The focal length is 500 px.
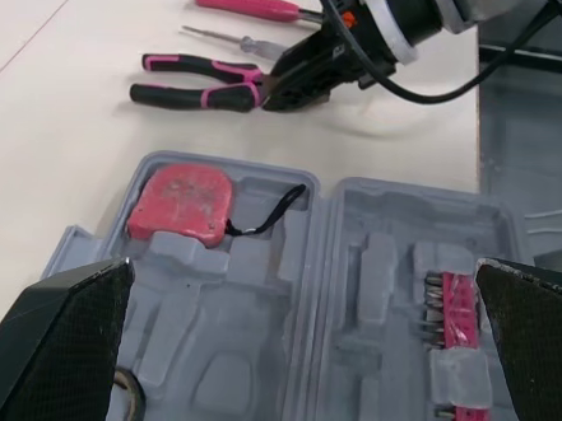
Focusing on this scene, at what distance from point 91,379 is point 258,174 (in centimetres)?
26.3

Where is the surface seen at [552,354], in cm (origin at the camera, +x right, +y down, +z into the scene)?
(4.2, 2.2, 7.7)

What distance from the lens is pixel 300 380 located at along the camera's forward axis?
241mm

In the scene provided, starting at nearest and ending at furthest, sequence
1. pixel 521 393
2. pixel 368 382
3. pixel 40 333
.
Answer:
1. pixel 40 333
2. pixel 521 393
3. pixel 368 382

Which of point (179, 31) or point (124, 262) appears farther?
point (179, 31)

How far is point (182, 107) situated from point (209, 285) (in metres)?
0.167

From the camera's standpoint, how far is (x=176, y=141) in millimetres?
373

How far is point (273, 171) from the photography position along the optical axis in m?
0.332

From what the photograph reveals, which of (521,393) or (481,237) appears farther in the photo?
(481,237)

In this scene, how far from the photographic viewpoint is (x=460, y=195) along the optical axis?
319 mm

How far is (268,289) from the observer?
0.285 meters

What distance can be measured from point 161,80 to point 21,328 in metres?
0.381

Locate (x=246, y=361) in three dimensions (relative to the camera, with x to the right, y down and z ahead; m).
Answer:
(-0.018, 0.079, 0.257)

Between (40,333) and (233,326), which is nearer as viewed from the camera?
(40,333)

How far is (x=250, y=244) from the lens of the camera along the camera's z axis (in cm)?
30.5

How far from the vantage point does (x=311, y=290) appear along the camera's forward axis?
27.4 centimetres

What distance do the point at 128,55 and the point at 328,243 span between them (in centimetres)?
27.3

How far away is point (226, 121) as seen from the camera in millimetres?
388

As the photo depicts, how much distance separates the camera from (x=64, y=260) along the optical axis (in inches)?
10.62

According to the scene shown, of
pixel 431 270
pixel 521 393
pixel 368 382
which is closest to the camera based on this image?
pixel 521 393

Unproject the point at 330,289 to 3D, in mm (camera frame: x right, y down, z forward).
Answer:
(27, 43, 273)

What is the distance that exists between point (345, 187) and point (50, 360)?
0.271 metres

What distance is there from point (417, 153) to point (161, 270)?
20.4 centimetres
